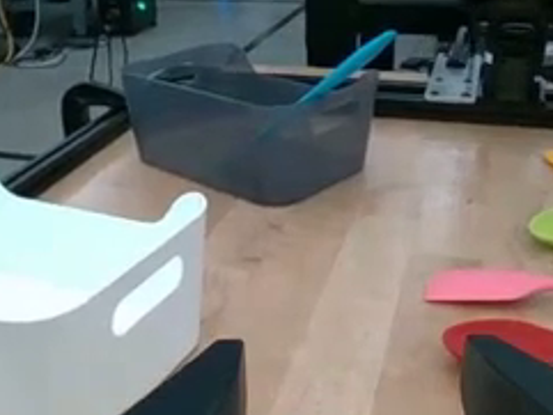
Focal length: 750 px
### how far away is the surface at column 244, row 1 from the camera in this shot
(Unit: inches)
173.7 in from the camera.

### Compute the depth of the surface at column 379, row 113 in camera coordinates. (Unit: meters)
Its depth is about 0.743 m.

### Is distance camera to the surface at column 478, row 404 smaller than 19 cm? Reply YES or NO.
YES

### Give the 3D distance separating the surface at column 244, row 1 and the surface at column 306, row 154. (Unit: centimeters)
My estimate is 404.3 cm.

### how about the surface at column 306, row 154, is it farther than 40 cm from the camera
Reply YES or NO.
YES

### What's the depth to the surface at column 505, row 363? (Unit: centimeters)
Close to 9.3 cm.

